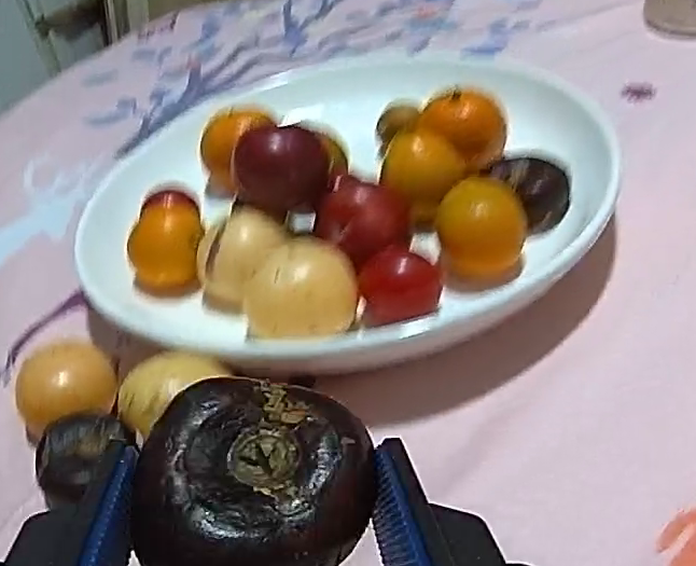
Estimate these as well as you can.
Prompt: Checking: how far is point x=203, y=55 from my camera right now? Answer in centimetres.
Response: Roughly 61.3 cm.

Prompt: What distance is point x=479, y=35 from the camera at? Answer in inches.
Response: Roughly 20.2 in.

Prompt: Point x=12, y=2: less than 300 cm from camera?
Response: Yes.

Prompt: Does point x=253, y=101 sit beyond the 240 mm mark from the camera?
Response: Yes.

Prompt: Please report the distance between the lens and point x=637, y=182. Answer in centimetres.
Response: Roughly 31.0 cm.

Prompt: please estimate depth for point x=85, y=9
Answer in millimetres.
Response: Roughly 1621 mm.

